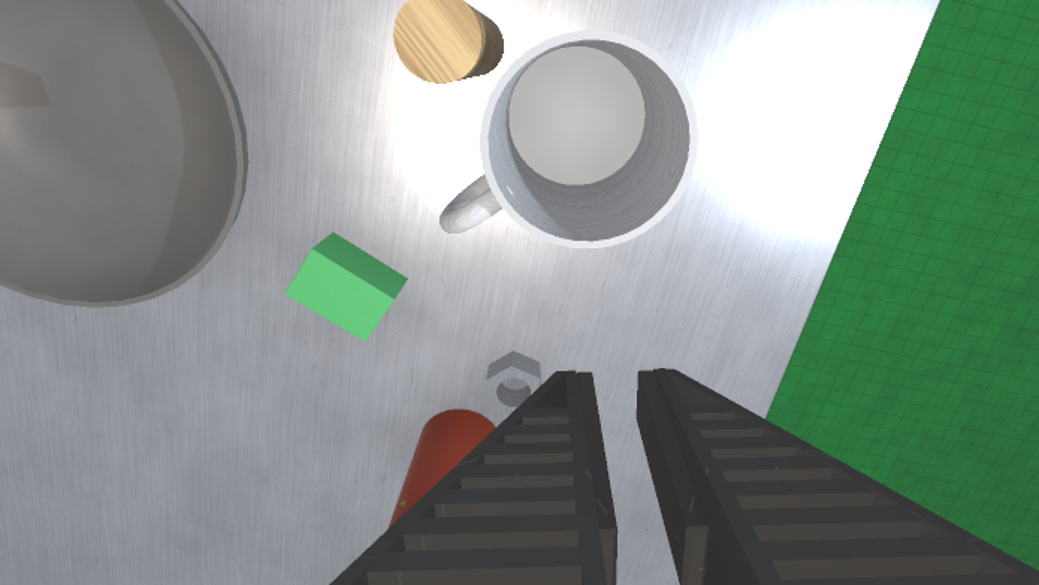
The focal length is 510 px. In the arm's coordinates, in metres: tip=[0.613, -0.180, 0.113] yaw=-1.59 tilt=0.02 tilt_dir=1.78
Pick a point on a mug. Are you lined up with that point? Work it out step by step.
Mug: pixel (582, 142)
Where the gripper would land: (569, 156)
Error right in the picture ~ 0.007 m
Error up in the picture ~ 0.007 m
Picture right, in the arm's axes = (cos(yaw), sin(yaw)) = (cos(-1.59), sin(-1.59)) = (-0.019, -1.000)
Picture up, in the arm's axes = (-sin(yaw), cos(yaw)) = (1.000, -0.019)
Move = error right * picture right + error up * picture up = 0.007 * (-0.019, -1.000) + 0.007 * (1.000, -0.019) = (0.007, -0.007) m
Target = tip + move = (0.613, -0.180) + (0.007, -0.007) = (0.620, -0.187) m
Length of the move = sqrt(0.007**2 + (-0.007)**2) = 0.010 m
Lined up (within 0.02 m)? 0.010 < 0.02, so yes
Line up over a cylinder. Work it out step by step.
Cylinder: pixel (446, 38)
Where the gripper would land: (569, 156)
Error right in the picture ~ -0.044 m
Error up in the picture ~ 0.057 m
Picture right, in the arm's axes = (cos(yaw), sin(yaw)) = (cos(-1.59), sin(-1.59)) = (-0.019, -1.000)
Picture up, in the arm's axes = (-sin(yaw), cos(yaw)) = (1.000, -0.019)
Move = error right * picture right + error up * picture up = -0.044 * (-0.019, -1.000) + 0.057 * (1.000, -0.019) = (0.058, 0.043) m
Target = tip + move = (0.613, -0.180) + (0.058, 0.043) = (0.671, -0.137) m
Length of the move = sqrt(0.058**2 + 0.043**2) = 0.072 m
Lined up already (within 0.02 m)? 0.072 >= 0.02, so no
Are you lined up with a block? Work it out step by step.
Block: pixel (346, 286)
Where the gripper would land: (569, 156)
Error right in the picture ~ -0.120 m
Error up in the picture ~ -0.063 m
Picture right, in the arm's axes = (cos(yaw), sin(yaw)) = (cos(-1.59), sin(-1.59)) = (-0.019, -1.000)
Picture up, in the arm's axes = (-sin(yaw), cos(yaw)) = (1.000, -0.019)
Move = error right * picture right + error up * picture up = -0.120 * (-0.019, -1.000) + (-0.063) * (1.000, -0.019) = (-0.061, 0.121) m
Target = tip + move = (0.613, -0.180) + (-0.061, 0.121) = (0.552, -0.059) m
Length of the move = sqrt((-0.061)**2 + 0.121**2) = 0.136 m
Lined up (within 0.02 m)? 0.136 >= 0.02, so no
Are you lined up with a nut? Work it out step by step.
Nut: pixel (512, 368)
Where the gripper would land: (569, 156)
Error right in the picture ~ -0.035 m
Error up in the picture ~ -0.123 m
Picture right, in the arm's axes = (cos(yaw), sin(yaw)) = (cos(-1.59), sin(-1.59)) = (-0.019, -1.000)
Picture up, in the arm's axes = (-sin(yaw), cos(yaw)) = (1.000, -0.019)
Move = error right * picture right + error up * picture up = -0.035 * (-0.019, -1.000) + (-0.123) * (1.000, -0.019) = (-0.122, 0.037) m
Target = tip + move = (0.613, -0.180) + (-0.122, 0.037) = (0.491, -0.143) m
Length of the move = sqrt((-0.122)**2 + 0.037**2) = 0.127 m
Lined up (within 0.02 m)? 0.127 >= 0.02, so no
